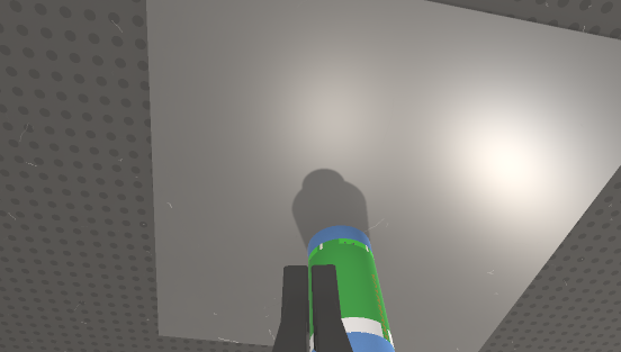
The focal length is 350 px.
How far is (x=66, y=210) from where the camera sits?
0.294 meters

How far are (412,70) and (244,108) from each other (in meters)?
0.116

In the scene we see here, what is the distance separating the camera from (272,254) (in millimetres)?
327

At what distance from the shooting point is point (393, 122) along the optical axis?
0.250m

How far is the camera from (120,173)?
274 mm

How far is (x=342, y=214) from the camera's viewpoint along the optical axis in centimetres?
30.0

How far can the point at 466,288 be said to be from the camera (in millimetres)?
362

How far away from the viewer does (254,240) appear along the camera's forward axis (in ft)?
1.035

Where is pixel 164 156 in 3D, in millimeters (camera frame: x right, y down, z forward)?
(-110, -15, 262)

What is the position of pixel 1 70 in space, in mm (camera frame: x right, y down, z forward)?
(-204, -70, 222)

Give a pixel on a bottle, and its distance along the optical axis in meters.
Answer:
(358,310), 0.245 meters

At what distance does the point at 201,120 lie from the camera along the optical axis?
9.65 inches
